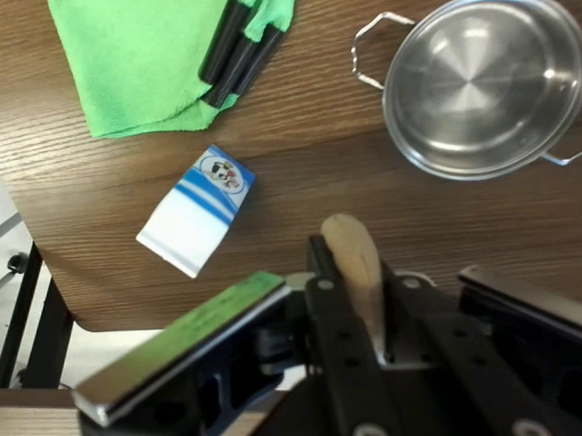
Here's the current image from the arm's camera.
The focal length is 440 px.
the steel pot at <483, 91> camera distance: 26.0 cm
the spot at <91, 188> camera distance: 34.8 cm
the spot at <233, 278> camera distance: 36.5 cm
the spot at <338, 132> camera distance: 29.5 cm
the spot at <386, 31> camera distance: 26.3 cm
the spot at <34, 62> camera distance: 30.7 cm
